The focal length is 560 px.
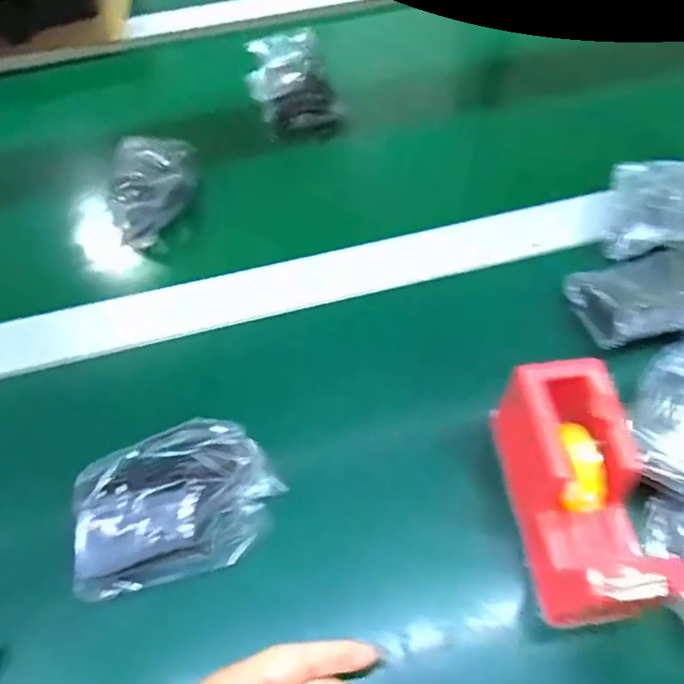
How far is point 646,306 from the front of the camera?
381 millimetres

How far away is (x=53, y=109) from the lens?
71.7cm

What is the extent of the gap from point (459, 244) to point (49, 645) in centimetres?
43.4

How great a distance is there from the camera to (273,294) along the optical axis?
0.446m

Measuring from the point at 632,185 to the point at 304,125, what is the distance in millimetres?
323

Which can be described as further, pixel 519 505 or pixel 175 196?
pixel 175 196

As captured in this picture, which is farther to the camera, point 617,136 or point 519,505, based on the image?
point 617,136

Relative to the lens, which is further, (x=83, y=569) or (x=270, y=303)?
(x=270, y=303)

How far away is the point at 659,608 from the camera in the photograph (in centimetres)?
30.9

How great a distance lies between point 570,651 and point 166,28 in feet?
2.564

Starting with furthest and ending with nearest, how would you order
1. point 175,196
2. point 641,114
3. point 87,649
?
point 641,114 → point 175,196 → point 87,649

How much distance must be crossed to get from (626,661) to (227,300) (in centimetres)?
35.1

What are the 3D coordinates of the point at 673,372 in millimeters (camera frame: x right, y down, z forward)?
(219, 20, 370)

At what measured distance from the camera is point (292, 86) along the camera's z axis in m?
0.580

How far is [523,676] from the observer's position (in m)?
0.322

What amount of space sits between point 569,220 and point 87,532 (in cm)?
42.7

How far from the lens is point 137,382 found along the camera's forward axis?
1.432ft

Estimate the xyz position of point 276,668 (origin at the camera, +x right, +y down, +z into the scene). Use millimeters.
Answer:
(-31, 156, 267)

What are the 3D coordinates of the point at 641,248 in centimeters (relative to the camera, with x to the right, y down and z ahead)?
(22.9, -7.2, 42.9)

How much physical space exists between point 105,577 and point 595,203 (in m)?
0.453

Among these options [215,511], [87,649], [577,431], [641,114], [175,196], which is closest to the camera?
[577,431]

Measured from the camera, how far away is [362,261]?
467 mm

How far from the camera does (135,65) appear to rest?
28.47 inches
